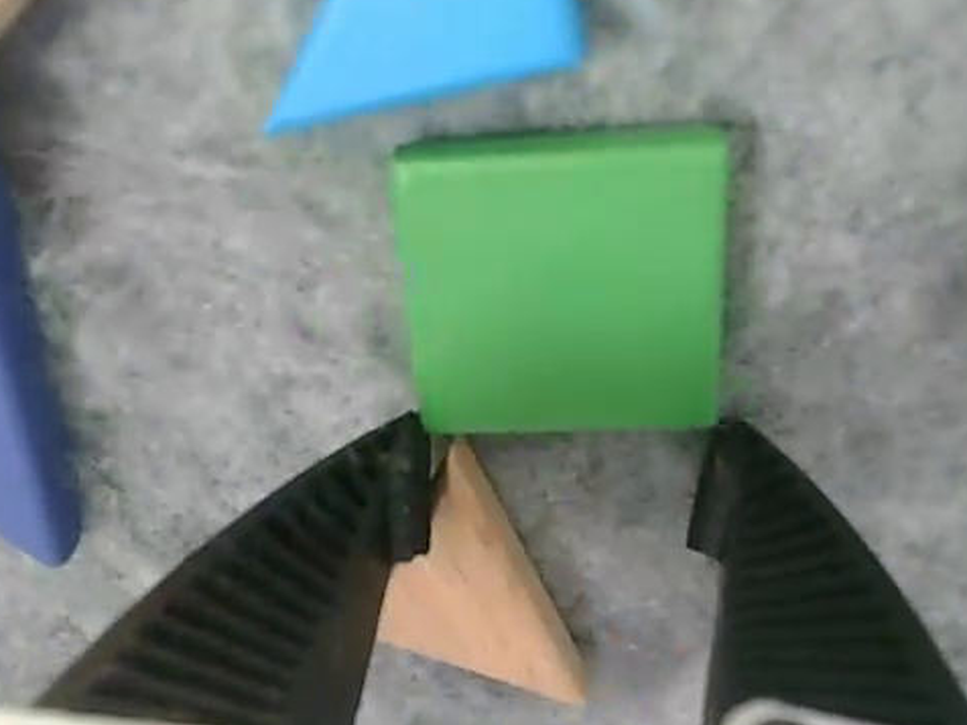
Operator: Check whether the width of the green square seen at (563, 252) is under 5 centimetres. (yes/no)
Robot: yes
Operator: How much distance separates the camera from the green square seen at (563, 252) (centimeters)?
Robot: about 10.1 centimetres
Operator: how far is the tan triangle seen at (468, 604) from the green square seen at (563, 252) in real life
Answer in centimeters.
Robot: about 5.6 centimetres
